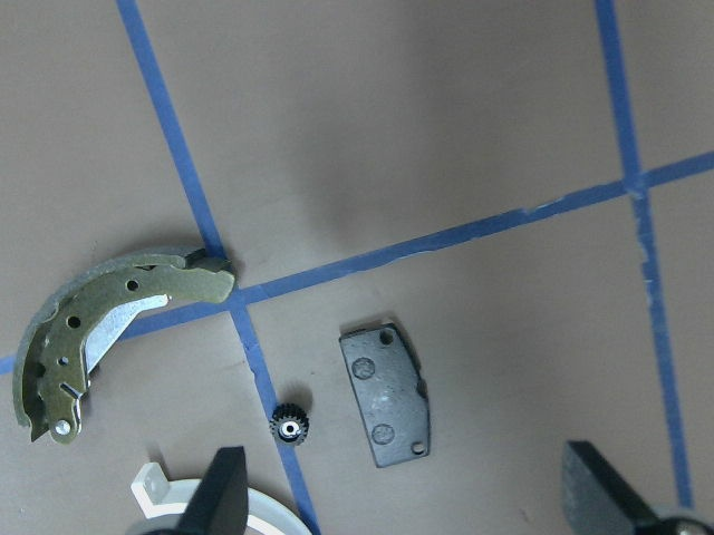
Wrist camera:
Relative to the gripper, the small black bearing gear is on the left.
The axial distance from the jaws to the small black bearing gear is 140 mm.
